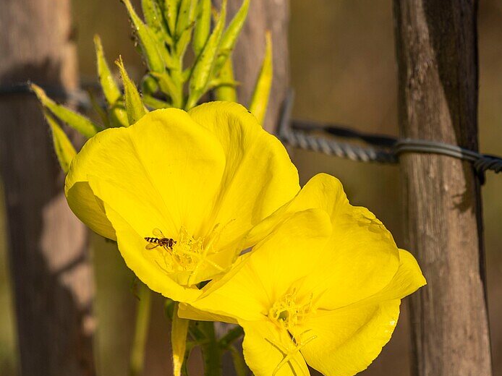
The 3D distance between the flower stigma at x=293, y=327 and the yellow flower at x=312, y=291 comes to 15 mm.
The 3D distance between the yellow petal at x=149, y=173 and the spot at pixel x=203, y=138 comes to 22 mm.
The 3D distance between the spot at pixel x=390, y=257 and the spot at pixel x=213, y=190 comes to 66 mm.
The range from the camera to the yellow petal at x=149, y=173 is 424 mm.
